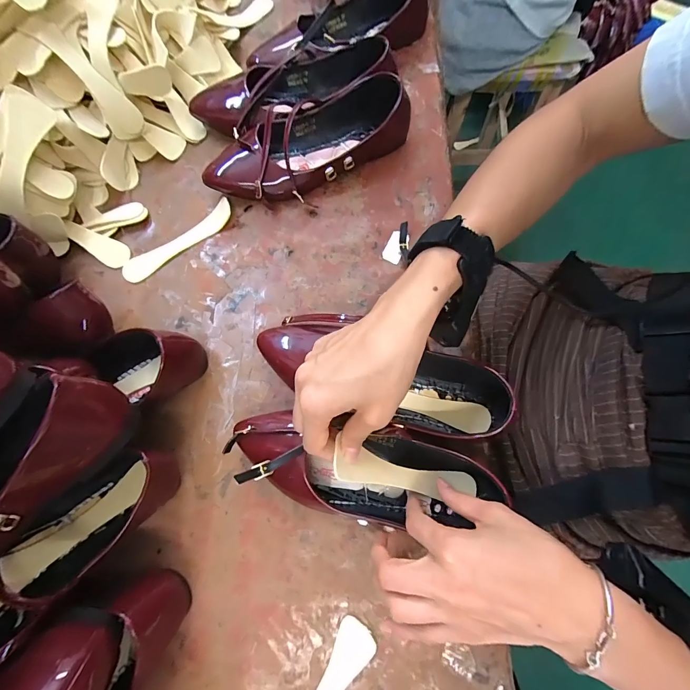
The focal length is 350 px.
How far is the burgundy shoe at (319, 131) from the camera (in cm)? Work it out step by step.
Edges: (205, 185), (400, 81)
True size across the line of sight ≈ 25.2 cm
Apparent size = √((400 - 205)² + (185 - 81)²) = 221 px
Depth = focal length · true size / apparent size = 350 · 25.2 / 221 = 39.9 cm
